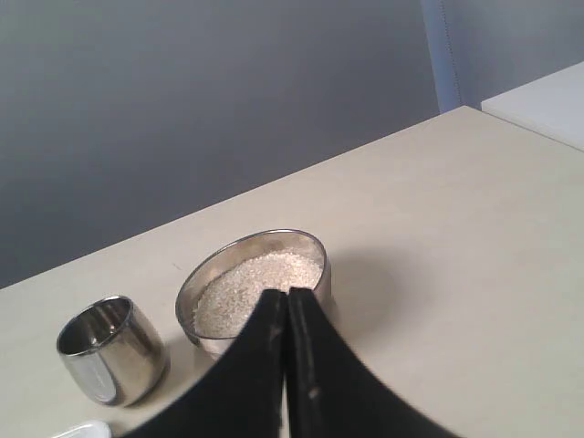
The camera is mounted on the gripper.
Q1. am i left of the small steel cup at pixel 114,349
A1. nope

Q2. does the tool need to go right to center on the steel bowl at pixel 253,290
A2. nope

Q3. In the direction the gripper is pointing, how far off is the steel bowl at pixel 253,290?
A3. 0.259m along the approach axis.

Q4. Can you tell how far the small steel cup at pixel 114,349 is from the camera?
A4. It's about 0.362m away.

